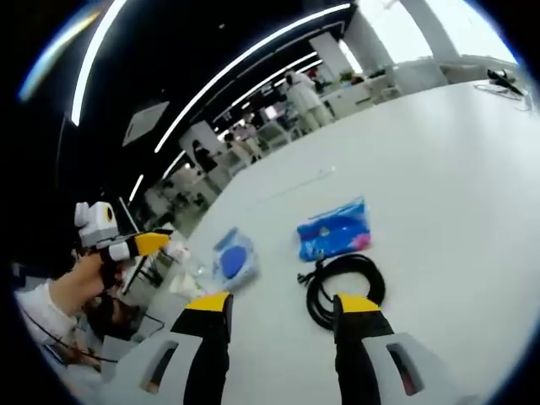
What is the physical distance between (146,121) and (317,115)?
10.104ft

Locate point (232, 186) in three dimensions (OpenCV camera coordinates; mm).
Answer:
(-290, -149, 1061)

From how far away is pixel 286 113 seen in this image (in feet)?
9.740

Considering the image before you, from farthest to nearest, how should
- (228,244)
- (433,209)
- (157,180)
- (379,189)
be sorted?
1. (157,180)
2. (228,244)
3. (379,189)
4. (433,209)

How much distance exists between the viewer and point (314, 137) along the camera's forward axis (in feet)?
2.896

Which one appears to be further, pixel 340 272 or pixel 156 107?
pixel 156 107

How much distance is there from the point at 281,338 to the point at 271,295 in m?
0.085

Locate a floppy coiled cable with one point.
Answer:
[346,285]

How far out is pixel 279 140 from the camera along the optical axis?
8.877 ft

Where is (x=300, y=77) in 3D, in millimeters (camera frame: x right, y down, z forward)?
(305, -1957, 2059)

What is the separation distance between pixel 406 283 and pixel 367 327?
0.157m

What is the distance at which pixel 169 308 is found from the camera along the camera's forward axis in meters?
0.426

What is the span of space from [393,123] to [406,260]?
1.805 ft

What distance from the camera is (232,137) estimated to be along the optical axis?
2837 mm

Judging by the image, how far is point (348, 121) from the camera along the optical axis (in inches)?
31.25

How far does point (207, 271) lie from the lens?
1.522 feet

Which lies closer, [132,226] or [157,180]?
[132,226]

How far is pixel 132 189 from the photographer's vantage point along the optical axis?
4121 millimetres
